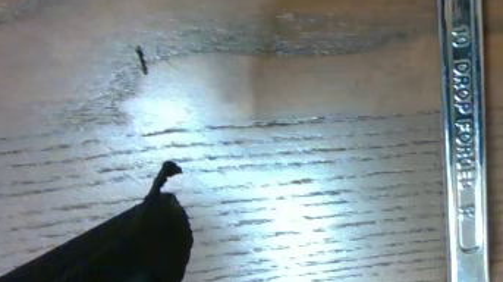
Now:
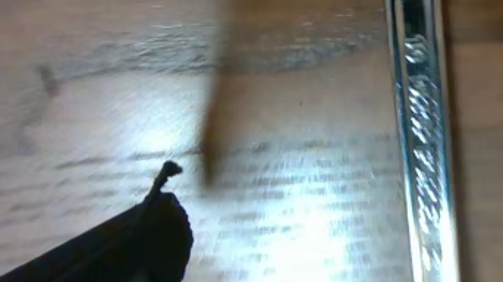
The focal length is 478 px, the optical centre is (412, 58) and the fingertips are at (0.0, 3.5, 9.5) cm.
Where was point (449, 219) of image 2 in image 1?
[481, 183]
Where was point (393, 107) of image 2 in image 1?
[438, 86]
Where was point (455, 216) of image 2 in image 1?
[485, 181]
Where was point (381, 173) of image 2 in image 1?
[421, 144]
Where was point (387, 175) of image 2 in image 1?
[427, 146]
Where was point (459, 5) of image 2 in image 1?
[495, 0]
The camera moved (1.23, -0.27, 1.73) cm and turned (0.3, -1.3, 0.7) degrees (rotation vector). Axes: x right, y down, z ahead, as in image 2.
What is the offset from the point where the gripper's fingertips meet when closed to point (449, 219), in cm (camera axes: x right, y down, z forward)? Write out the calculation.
In image 1: (481, 183)
Lens distortion: small
Corrected for the turn = (481, 183) rotated by (-0.3, 1.3, -0.7) degrees = (494, 185)
Disparity in x = 494 - 449 = 45 px
Pixels from centre = 494 - 412 = 82 px
Depth = (focal length * move right - pixels from centre * move ahead) / disparity = (478 * 1.23 - 82 * 1.73) / 45 = (587.94 - 141.86) / 45 = 446.08 / 45 = 9.9 cm
Right of the camera = (x - centre x) * depth / focal length = (449 - 412) * 9.9 / 478 = 0.8 cm
Down from the camera = (y - centre y) * depth / focal length = (219 - 58) * 9.9 / 478 = 3.3 cm
Offset = (right, down, depth) - fingertips = (0.8, 3.3, 9.9) - (0.0, 3.5, 9.5) = (0.8, -0.2, 0.4) cm
Would closing now pinch that exact spot? yes
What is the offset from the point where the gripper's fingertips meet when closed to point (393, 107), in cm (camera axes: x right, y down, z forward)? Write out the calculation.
In image 1: (438, 86)
Lens distortion: small
Corrected for the turn = (438, 86) rotated by (-0.3, 1.3, -0.7) degrees = (449, 88)
Disparity in x = 449 - 393 = 56 px
Pixels from centre = 449 - 412 = 37 px
Depth = (focal length * move right - pixels from centre * move ahead) / disparity = (478 * 1.23 - 37 * 1.73) / 56 = (587.94 - 64.01) / 56 = 523.93 / 56 = 9.4 cm
Right of the camera = (x - centre x) * depth / focal length = (393 - 412) * 9.4 / 478 = -0.4 cm
Down from the camera = (y - centre y) * depth / focal length = (107 - 58) * 9.4 / 478 = 1.0 cm
Offset = (right, down, depth) - fingertips = (-0.4, 1.0, 9.4) - (0.0, 3.5, 9.5) = (-0.4, -2.5, -0.1) cm
Would closing now pinch that exact spot? no
